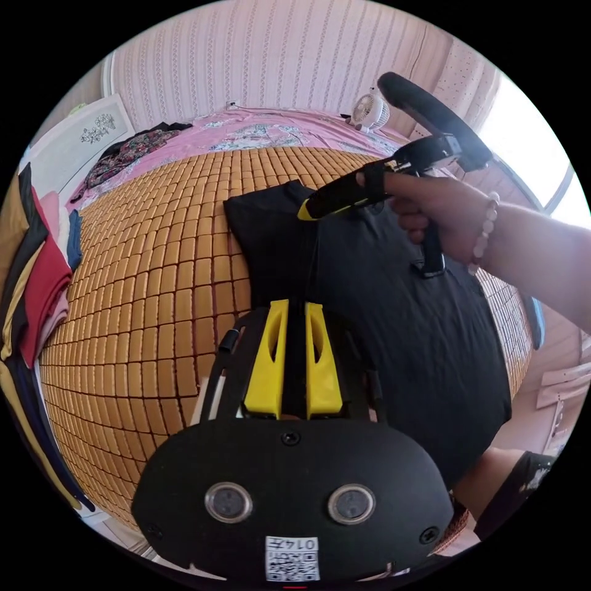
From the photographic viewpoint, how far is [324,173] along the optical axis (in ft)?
1.288

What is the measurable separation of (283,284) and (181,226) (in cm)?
22.8

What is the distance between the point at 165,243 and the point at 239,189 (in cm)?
19.9

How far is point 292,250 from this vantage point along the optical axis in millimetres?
261

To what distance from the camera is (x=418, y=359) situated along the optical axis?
0.705ft

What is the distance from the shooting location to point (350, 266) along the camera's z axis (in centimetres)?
26.5

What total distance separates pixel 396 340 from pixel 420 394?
0.301 ft

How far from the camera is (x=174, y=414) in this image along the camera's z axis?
15.2 cm

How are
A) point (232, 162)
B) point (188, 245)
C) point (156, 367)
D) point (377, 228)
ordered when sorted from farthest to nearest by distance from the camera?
point (232, 162)
point (377, 228)
point (188, 245)
point (156, 367)

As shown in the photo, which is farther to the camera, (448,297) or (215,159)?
(215,159)

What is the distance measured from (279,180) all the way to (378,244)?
277 mm

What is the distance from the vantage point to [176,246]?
246 mm

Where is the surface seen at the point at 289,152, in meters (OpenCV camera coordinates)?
(-0.025, -0.488, 0.443)

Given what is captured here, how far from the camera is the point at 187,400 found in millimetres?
163

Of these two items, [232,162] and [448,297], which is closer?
[448,297]

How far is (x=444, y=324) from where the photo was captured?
0.245 m

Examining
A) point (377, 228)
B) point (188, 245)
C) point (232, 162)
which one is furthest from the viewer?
point (232, 162)

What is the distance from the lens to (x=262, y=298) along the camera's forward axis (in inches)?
9.06

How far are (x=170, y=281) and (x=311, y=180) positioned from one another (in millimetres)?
386

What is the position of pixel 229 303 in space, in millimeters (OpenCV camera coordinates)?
(-90, 2, 223)

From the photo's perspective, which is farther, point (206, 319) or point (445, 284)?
point (445, 284)

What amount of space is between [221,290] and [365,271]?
0.727ft

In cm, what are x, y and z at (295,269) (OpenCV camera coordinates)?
(-0.2, -4.7, 25.0)
